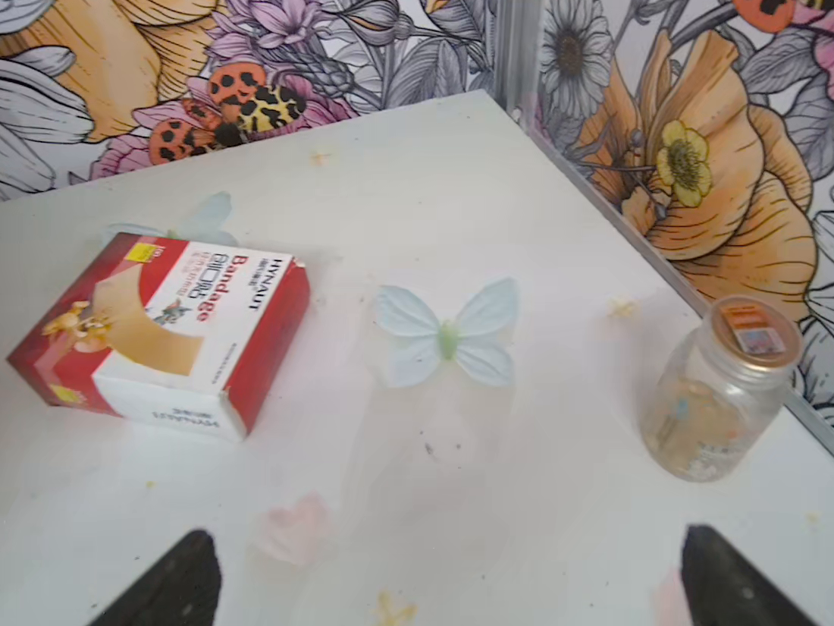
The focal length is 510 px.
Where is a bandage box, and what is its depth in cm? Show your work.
Position in the image: (160, 344)
Edges: (50, 308), (286, 351)
Span in the image = √((286 - 50)² + (351 - 308)²) = 240 px
True span ≈ 14.0 cm
Distance from the camera = focal length · true span / span in the image = 510 · 14.0 / 240 = 29.8 cm
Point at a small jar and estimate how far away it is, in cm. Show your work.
Position in the image: (711, 410)
Edges: (667, 470), (774, 308)
Span in the image = √((774 - 667)² + (470 - 308)²) = 194 px
True span ≈ 10.0 cm
Distance from the camera = focal length · true span / span in the image = 510 · 10.0 / 194 = 26.3 cm
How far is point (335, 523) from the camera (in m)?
0.266
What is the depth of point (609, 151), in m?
0.489
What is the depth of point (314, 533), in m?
0.262
